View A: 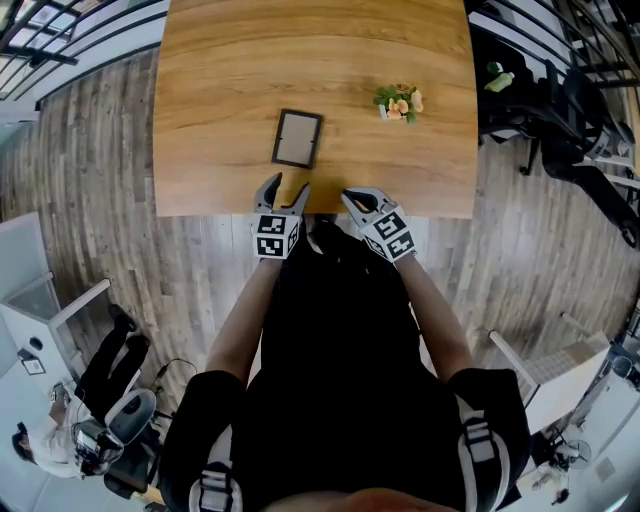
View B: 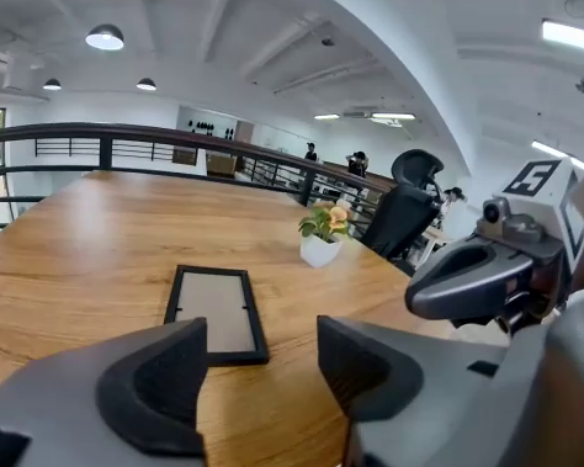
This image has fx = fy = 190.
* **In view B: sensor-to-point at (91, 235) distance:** 226 mm.
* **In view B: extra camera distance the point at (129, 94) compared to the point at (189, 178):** 2162 mm.
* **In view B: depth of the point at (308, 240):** 393 mm.
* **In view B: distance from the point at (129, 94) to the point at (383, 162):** 7115 mm.
